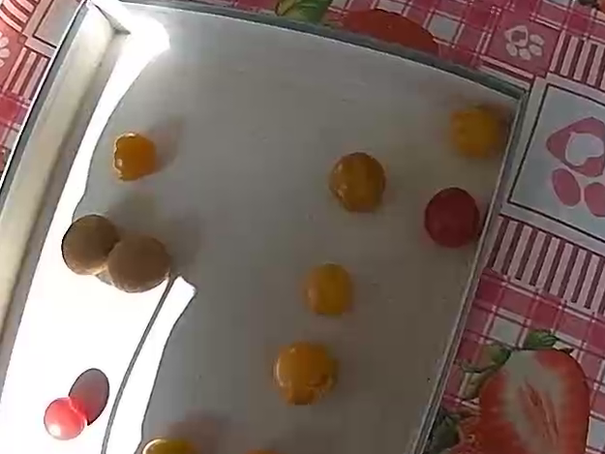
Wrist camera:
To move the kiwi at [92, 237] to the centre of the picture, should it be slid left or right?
Right.

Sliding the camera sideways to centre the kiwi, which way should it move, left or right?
Left.

